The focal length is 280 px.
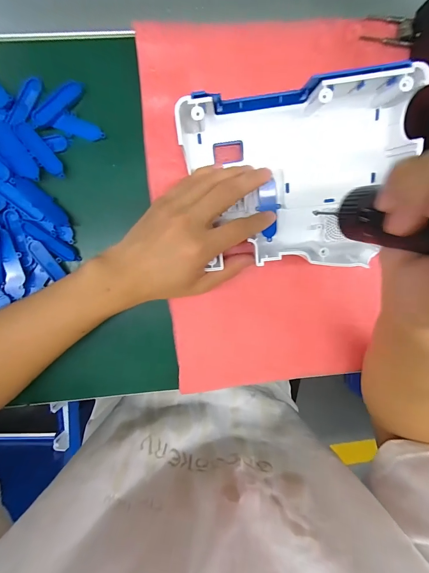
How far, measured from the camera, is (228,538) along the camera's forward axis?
18.8 cm

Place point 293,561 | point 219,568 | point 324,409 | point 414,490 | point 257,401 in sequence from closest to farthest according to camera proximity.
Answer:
1. point 219,568
2. point 293,561
3. point 414,490
4. point 257,401
5. point 324,409

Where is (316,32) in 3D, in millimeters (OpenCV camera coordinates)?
(94, -232, 266)

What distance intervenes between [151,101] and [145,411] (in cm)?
33.4

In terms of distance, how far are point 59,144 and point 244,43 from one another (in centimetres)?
19.5

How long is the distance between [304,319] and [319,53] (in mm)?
255

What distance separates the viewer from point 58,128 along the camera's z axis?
0.256 m

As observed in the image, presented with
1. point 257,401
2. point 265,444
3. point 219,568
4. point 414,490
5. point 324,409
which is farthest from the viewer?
point 324,409

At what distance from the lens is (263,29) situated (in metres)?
0.265

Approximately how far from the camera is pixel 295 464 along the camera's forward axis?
0.303m

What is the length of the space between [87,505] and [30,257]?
0.710 feet

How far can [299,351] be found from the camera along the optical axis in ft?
1.009

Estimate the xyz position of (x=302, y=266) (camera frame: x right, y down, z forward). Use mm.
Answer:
(89, -19, 286)

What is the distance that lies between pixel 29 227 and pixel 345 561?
373 millimetres

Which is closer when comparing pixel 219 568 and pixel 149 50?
pixel 219 568

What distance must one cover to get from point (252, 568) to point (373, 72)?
0.339 m

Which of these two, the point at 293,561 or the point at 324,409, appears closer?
the point at 293,561

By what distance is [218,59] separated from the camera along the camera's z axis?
26.5cm

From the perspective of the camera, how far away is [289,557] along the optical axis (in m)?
0.194

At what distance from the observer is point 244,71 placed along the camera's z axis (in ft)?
0.895

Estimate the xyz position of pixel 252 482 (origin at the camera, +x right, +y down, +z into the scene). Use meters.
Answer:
(0.035, 0.180, 0.254)

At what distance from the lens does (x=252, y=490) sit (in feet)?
0.790

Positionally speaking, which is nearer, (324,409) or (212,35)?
(212,35)
